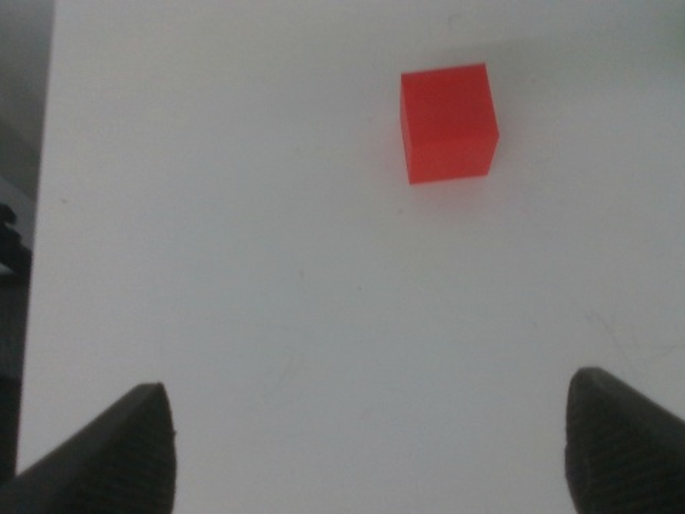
How far away does the point at 253,120 sit from the point where this was shot? A rough figure will do.
I'd say 43 cm.
What's the range from the camera to the point at 336,174? A rough figure will do.
The depth is 41 cm.
The point at 203,52 is how far from the camera? A rough figure will do.
45 cm, roughly.
distance from camera to the point at 337,260? A rough figure will do.
39 cm.
Calculate the distance from the point at 337,260 to the point at 201,254. A rough figure will do.
roughly 8 cm
What distance is the point at 201,254 from the camera at? A rough figure will do.
Its depth is about 40 cm.
